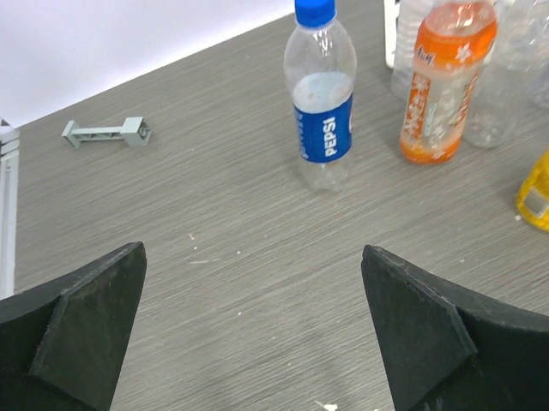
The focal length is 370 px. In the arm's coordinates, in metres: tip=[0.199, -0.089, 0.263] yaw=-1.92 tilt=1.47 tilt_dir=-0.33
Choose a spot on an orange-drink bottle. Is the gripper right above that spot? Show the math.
Orange-drink bottle: at (457, 30)
Going straight down, the gripper lands at: (306, 369)
Offset right in the image ≈ 0.157 m
Offset up in the image ≈ 0.219 m
Image right, in the arm's axes = (cos(yaw), sin(yaw)) = (cos(-1.92), sin(-1.92)) = (-0.342, -0.940)
Image up, in the arm's axes = (-sin(yaw), cos(yaw)) = (0.940, -0.342)
Move = offset right × image right + offset up × image up = 0.157 × (-0.342, -0.940) + 0.219 × (0.940, -0.342) = (0.152, -0.222) m
New position = tip + move = (0.199, -0.089) + (0.152, -0.222) = (0.351, -0.311) m
Length of the move = √(0.152² + (-0.222)²) = 0.269 m
Lined up (within 0.02 m)? 0.269 ≥ 0.02, so no
